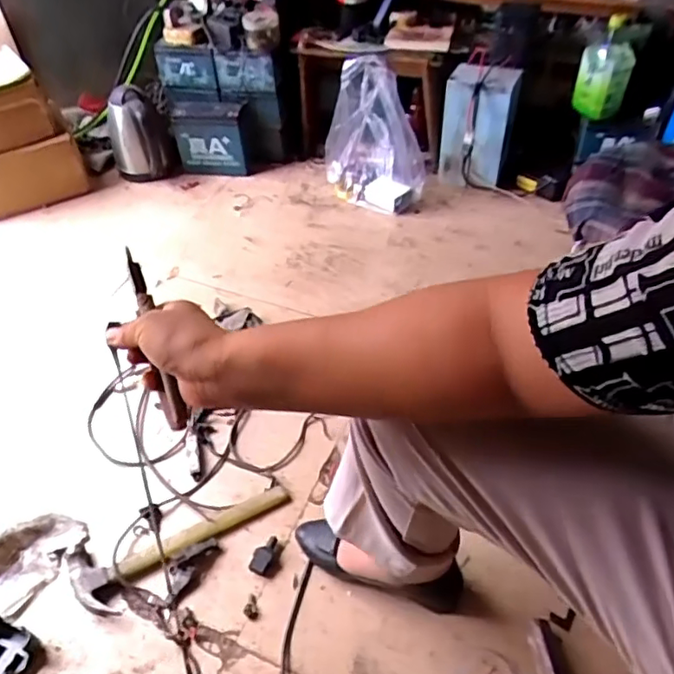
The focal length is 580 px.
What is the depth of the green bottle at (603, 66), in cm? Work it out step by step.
Edge pixels: (624, 14), (588, 119)
True size ≈ 26.1 cm
Apparent size = √((624 - 588)² + (119 - 14)²) = 111 px
Depth = focal length × true size / apparent size = 580 × 26.1 / 111 = 136.4 cm
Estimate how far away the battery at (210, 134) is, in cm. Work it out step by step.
Edge pixels: (172, 129), (248, 130)
True size ≈ 20.4 cm
Apparent size = √((248 - 172)² + (130 - 129)²) = 76 px
Depth = focal length × true size / apparent size = 580 × 20.4 / 76 = 155.7 cm
